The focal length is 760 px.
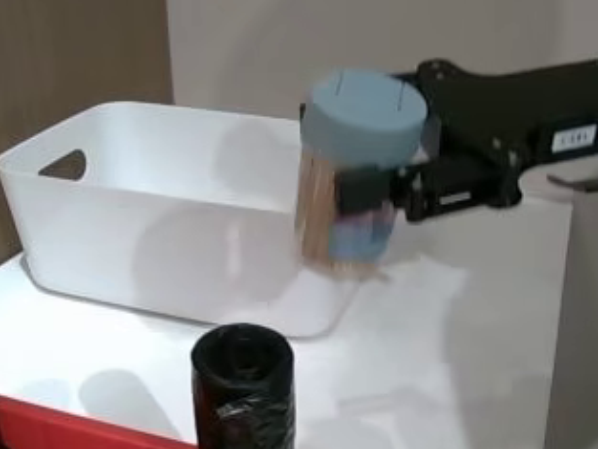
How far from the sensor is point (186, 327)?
2.011 feet

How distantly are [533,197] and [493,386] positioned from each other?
1.175 ft

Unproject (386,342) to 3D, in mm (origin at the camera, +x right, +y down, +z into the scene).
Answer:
(69, 93, 587)

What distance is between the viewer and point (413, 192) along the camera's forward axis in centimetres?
29.6

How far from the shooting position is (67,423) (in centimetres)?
40.7

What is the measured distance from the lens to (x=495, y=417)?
50.3cm

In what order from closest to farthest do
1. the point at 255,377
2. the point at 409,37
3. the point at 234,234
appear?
the point at 255,377 < the point at 234,234 < the point at 409,37

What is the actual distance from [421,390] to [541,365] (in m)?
0.099

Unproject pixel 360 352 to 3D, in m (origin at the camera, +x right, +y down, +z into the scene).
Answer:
(0.047, 0.099, 0.575)

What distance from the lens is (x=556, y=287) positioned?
663mm

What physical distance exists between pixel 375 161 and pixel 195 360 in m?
0.108

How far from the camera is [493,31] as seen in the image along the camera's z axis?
2.573 ft

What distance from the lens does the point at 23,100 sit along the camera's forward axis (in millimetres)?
706

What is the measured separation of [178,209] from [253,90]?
0.388 metres

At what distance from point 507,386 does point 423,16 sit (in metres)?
0.435

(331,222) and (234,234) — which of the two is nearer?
(331,222)

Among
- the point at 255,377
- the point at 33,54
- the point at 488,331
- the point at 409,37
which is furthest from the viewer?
the point at 409,37

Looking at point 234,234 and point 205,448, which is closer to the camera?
point 205,448

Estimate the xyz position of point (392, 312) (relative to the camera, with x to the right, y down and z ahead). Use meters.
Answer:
(0.079, 0.074, 0.627)

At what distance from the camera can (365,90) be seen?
321 millimetres

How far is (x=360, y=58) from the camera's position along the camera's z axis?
2.786ft

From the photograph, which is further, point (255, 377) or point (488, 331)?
point (488, 331)

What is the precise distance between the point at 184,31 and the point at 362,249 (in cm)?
66.6
